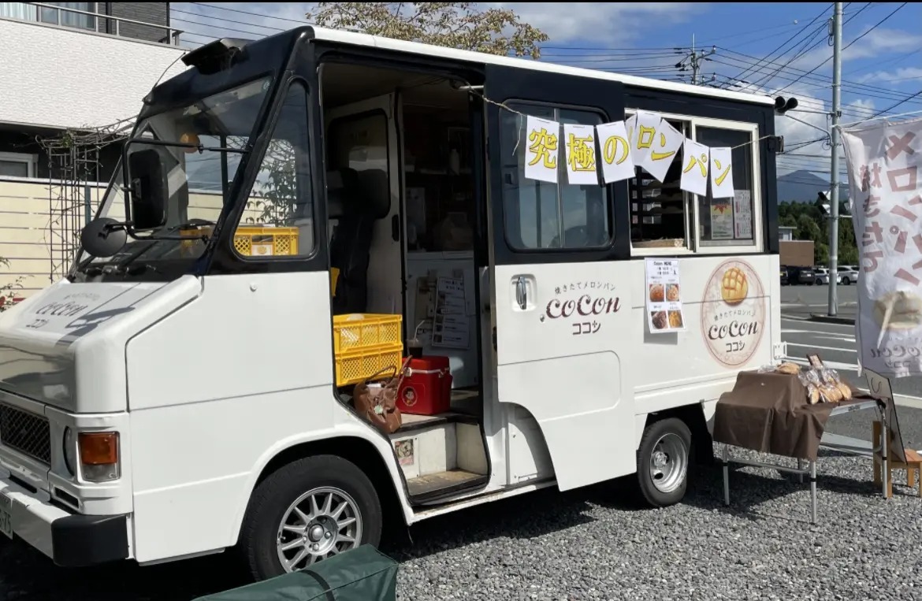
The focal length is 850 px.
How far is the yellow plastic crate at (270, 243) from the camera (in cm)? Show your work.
Edge pixels: (233, 241), (298, 241)
Real span ~ 31.9 cm
Span in pixels = 298 - 233 = 65 px
Depth = focal length * real span / span in pixels = 850 * 31.9 / 65 = 417.2 cm
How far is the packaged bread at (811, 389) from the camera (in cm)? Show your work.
Edge pixels: (801, 370), (815, 404)
Real span ~ 25.9 cm
Span in pixels = sqrt((815 - 801)**2 + (404 - 370)**2) = 37 px
Depth = focal length * real span / span in pixels = 850 * 25.9 / 37 = 595.0 cm
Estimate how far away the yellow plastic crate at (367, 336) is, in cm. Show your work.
Edge pixels: (333, 335), (402, 328)
Real span ~ 39.0 cm
Span in pixels = sqrt((402 - 333)**2 + (335 - 328)**2) = 69 px
Depth = focal length * real span / span in pixels = 850 * 39.0 / 69 = 480.4 cm
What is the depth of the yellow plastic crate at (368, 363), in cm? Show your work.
Edge pixels: (335, 371), (403, 359)
Real span ~ 38.9 cm
Span in pixels = sqrt((403 - 335)**2 + (371 - 359)**2) = 69 px
Depth = focal length * real span / span in pixels = 850 * 38.9 / 69 = 479.2 cm
